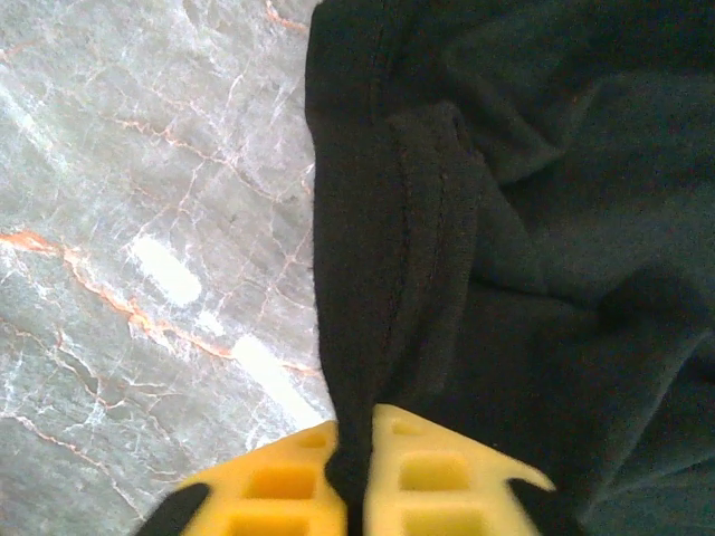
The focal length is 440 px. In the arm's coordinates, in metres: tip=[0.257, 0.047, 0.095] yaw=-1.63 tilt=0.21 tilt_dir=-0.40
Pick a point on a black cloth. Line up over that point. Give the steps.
Black cloth: at (492, 223)
Going straight down, the gripper lands at: (344, 302)
Error right in the image ≈ 0.052 m
Error up in the image ≈ 0.032 m
Image right, in the arm's axes = (cos(yaw), sin(yaw)) = (cos(-1.63), sin(-1.63)) = (-0.059, -0.998)
Image up, in the arm's axes = (-sin(yaw), cos(yaw)) = (0.998, -0.059)
Move = error right × image right + error up × image up = 0.052 × (-0.059, -0.998) + 0.032 × (0.998, -0.059) = (0.029, -0.054) m
Goal = tip + move = (0.257, 0.047) + (0.029, -0.054) = (0.286, -0.007) m
Length of the move = √(0.029² + (-0.054)²) = 0.061 m
Lined up before the move (within 0.02 m)? 0.061 ≥ 0.02, so no
